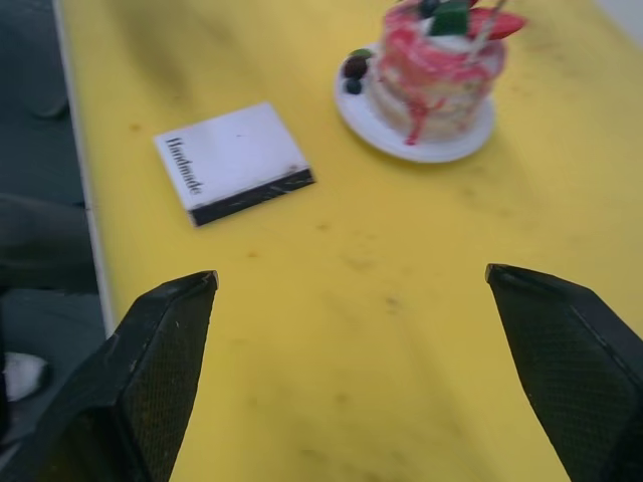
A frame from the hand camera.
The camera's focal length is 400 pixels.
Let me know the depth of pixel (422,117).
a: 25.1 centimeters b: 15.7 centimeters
a: 25.1 centimeters
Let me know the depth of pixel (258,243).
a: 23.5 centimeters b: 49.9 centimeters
a: 23.5 centimeters
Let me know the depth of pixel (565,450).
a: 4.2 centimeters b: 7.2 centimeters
b: 7.2 centimeters
